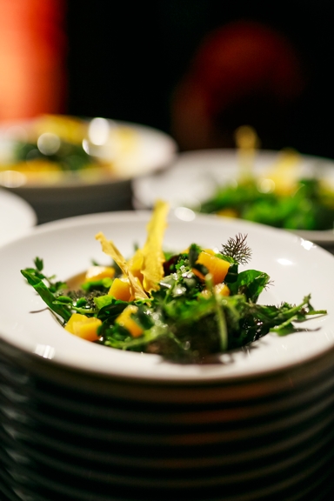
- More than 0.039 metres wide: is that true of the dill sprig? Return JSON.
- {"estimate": false}
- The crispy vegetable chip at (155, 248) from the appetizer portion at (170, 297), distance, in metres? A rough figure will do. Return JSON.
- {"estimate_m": 0.07}
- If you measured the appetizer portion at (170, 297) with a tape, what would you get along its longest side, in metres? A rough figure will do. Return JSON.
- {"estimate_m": 0.17}
